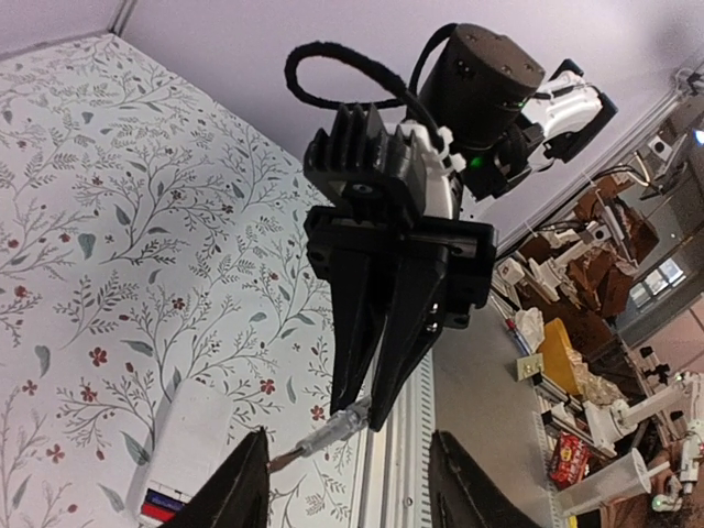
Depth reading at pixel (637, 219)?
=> 360.0cm
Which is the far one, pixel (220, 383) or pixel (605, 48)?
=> pixel (605, 48)
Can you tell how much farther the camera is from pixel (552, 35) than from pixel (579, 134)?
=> 15.9cm
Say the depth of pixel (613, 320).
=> 410.7cm
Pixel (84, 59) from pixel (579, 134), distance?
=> 76.8cm
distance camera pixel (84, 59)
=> 46.7cm
